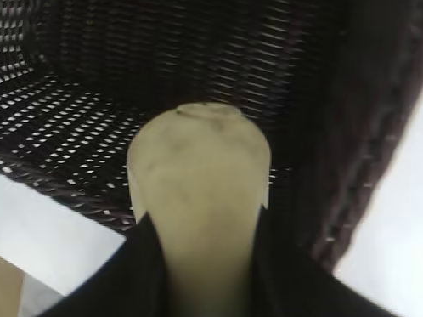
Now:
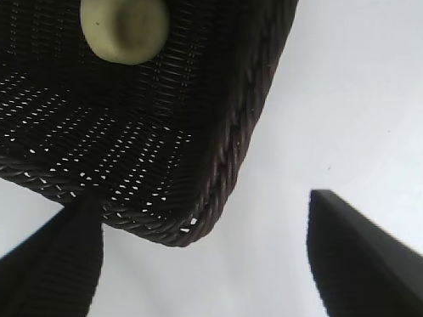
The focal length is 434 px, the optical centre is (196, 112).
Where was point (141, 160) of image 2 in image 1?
hidden
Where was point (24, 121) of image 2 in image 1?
[99, 150]
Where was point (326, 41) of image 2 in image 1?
out of view
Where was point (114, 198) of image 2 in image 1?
hidden
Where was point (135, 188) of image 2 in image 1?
hidden
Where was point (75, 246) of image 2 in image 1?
on the gripper
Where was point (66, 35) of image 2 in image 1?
[140, 56]
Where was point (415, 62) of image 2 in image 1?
out of view
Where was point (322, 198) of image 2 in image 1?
on the gripper
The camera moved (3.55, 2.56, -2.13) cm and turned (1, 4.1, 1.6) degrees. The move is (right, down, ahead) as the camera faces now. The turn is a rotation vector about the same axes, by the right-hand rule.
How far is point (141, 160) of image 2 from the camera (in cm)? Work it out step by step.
Match in image 1: hidden, so can't triangulate
Estimated depth ~ 29.3 cm
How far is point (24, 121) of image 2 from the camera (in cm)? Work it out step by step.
Match in image 1: (99, 150)
Lens distortion: small
Corrected for the turn = (99, 150) rotated by (-1, -4.1, -1.6) degrees = (67, 162)
Parallax in x = 67 - 24 = 43 px
Pixels from centre = 67 - 196 = -129 px
Depth = (focal length * move right - pixels from centre * move ahead) / parallax = (434 * 3.55 - (-129) * (-2.13)) / 43 = (1540.7 - 274.77) / 43 = 1265.93 / 43 = 29.4 cm
